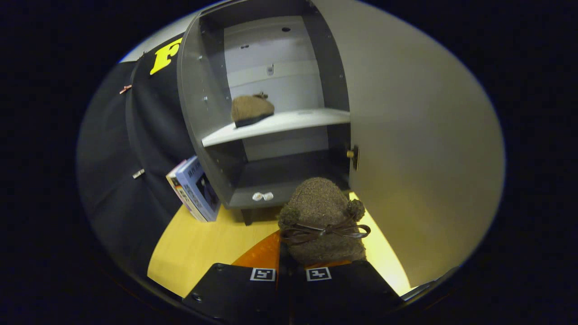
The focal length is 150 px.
Prompt: The small latch @ (353, 155) is how far from the surface at (189, 189)?
Response: Around 493 millimeters.

Prompt: What's the distance from my viewpoint to the small latch @ (353, 155)?
Response: 303 millimeters from the camera.

Prompt: What is the depth separation between the grey shoe cabinet @ (198, 113) and the book @ (198, 189), the farther of the two?
Response: Close to 155 millimeters.

Prompt: Ranking the surface at (294, 153) and the surface at (196, 138) by distance from the camera, which comes out farther?
Response: The surface at (294, 153) sits farther back.

Prompt: Is it the wooden floor @ (203, 243) or the surface at (308, 100) that's closer to the camera?
Response: The wooden floor @ (203, 243) is nearer the lens.

